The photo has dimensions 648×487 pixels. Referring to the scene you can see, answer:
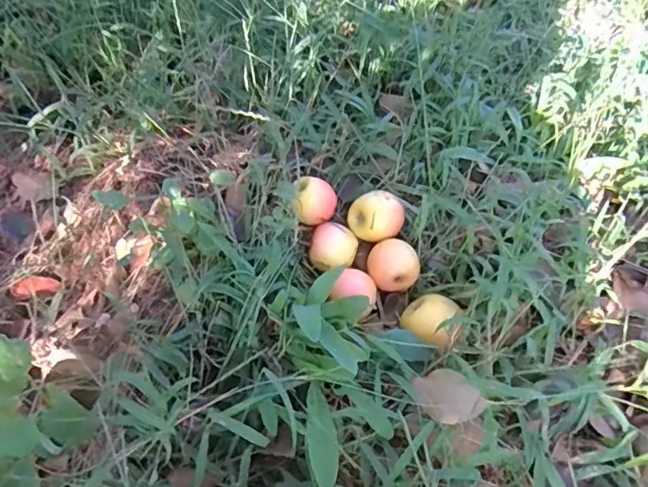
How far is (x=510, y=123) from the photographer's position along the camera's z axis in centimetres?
66.5

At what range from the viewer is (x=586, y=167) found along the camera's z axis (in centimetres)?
63.0

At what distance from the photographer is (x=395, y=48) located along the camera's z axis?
671 mm

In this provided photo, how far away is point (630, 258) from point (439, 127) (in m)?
0.265

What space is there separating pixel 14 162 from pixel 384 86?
19.40 inches

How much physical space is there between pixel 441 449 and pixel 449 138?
367 mm

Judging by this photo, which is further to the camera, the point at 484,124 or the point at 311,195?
the point at 484,124

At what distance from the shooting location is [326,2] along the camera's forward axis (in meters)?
0.658

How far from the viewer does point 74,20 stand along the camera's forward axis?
0.645 m

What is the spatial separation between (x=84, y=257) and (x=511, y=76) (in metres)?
0.615

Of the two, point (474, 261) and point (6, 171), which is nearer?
point (474, 261)

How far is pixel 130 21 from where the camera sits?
0.688 meters

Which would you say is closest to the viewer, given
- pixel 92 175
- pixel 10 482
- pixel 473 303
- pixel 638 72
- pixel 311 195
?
pixel 10 482

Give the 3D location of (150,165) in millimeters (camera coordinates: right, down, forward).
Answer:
(-194, -87, 556)

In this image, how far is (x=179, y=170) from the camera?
534mm

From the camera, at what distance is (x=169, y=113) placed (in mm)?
571

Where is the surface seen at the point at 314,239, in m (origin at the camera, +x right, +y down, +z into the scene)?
(-0.010, -0.004, 0.544)

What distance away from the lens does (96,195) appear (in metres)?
0.585

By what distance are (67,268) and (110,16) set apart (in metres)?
0.355

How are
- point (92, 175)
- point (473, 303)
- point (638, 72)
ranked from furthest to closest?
1. point (638, 72)
2. point (92, 175)
3. point (473, 303)

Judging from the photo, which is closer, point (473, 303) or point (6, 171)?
point (473, 303)

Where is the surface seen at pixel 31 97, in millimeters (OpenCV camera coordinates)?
(-406, -203, 691)

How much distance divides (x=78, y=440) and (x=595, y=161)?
643mm
